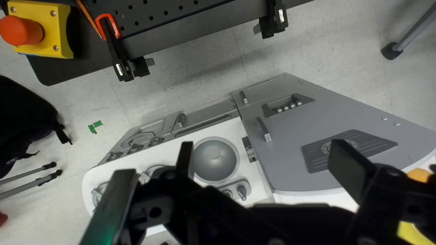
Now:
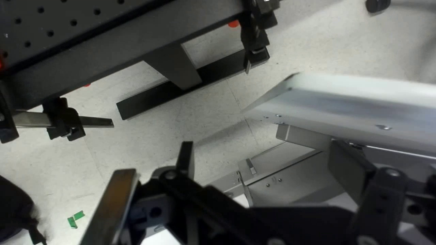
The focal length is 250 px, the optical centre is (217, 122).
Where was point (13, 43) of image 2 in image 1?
[127, 22]
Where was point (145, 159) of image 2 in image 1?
[153, 83]
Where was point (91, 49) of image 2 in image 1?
[173, 29]
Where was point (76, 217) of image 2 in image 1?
[95, 125]
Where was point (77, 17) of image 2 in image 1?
[168, 9]
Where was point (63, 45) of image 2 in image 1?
[158, 25]
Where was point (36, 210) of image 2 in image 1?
[61, 117]
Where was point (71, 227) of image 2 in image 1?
[91, 132]
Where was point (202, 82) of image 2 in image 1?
hidden
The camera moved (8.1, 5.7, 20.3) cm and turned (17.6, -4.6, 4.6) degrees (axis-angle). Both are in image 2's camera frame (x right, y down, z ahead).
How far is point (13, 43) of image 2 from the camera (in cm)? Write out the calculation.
Same point in image 1: (127, 22)
Lens distortion: small
Without the rotation = (127, 22) rotated by (-17.6, 4.6, -4.6) degrees = (150, 111)
Shift in x = 150 - 13 = 137 px
Pixels from centre = 150 - 217 = -67 px
Depth = (focal length × move right - pixels from centre × move ahead) / shift = (250 × 8.1 - (-67) × 20.3) / 137 = (2025 - (-1360.1)) / 137 = 3385.1 / 137 = 24.7 cm
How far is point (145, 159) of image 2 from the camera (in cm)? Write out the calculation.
Same point in image 1: (153, 83)
Lens distortion: small
Without the rotation = (153, 83) rotated by (-17.6, 4.6, -4.6) degrees = (174, 165)
Shift in x = 174 - 145 = 29 px
Pixels from centre = 174 - 217 = -43 px
Depth = (focal length × move right - pixels from centre × move ahead) / shift = (250 × 8.1 - (-43) × 20.3) / 29 = (2025 - (-872.9)) / 29 = 2897.9 / 29 = 99.9 cm
